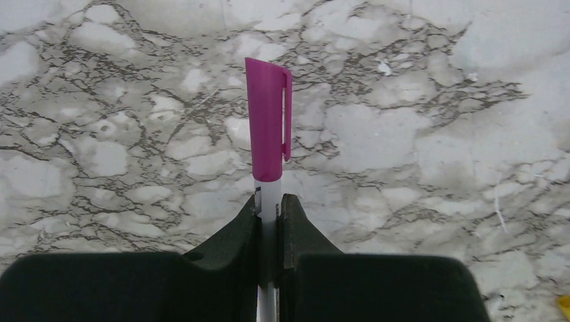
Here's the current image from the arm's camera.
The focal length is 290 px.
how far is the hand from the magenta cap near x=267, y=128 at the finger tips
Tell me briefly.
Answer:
2.4 in in a straight line.
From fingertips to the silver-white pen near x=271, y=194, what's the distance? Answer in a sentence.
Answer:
I estimate 1.7 in.
